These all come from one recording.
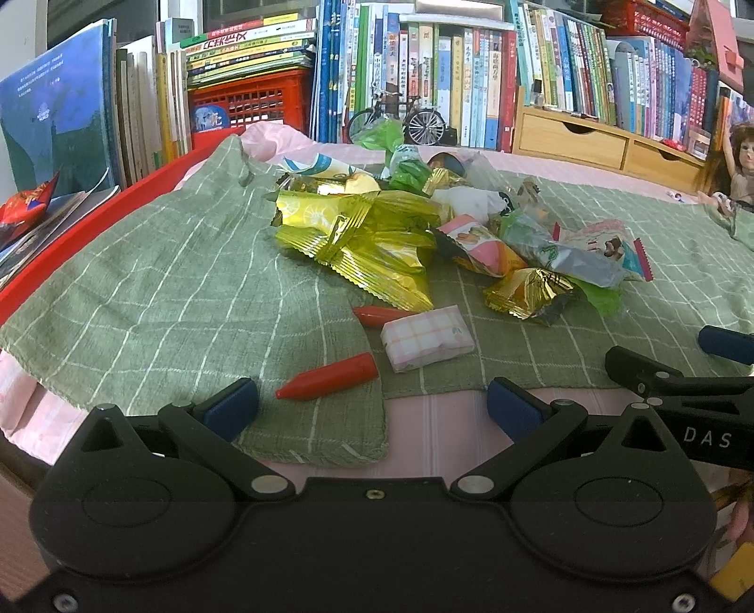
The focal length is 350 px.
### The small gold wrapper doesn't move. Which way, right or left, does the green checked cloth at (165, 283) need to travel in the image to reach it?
Right.

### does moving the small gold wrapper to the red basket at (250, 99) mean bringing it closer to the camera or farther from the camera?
Farther.

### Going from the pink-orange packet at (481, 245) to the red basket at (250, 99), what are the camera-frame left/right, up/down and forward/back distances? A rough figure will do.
27 cm to the left, then 30 cm up, then 32 cm forward.

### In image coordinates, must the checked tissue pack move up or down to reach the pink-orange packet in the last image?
Up.

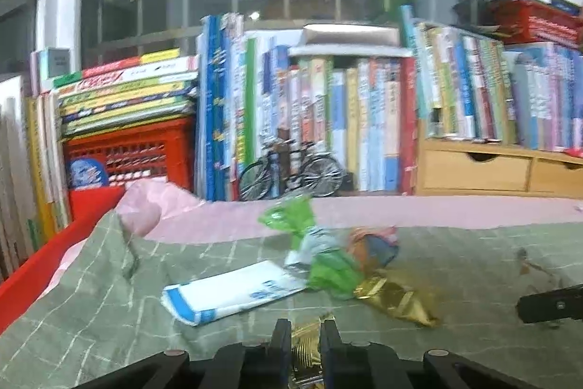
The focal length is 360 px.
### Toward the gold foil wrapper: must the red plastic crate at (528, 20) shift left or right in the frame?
Left.

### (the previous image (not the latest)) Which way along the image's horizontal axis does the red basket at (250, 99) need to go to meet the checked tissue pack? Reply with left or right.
Right.

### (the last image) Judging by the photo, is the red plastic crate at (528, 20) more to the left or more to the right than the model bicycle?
Right.

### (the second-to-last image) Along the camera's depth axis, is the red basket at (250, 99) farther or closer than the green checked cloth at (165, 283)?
Farther.

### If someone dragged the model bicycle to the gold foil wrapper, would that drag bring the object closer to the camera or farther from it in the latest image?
Closer.

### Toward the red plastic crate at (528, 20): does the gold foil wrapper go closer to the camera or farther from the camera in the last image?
Farther.

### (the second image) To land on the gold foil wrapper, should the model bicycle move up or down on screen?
Down.

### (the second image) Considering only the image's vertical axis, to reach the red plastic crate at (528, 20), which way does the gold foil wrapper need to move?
Up.

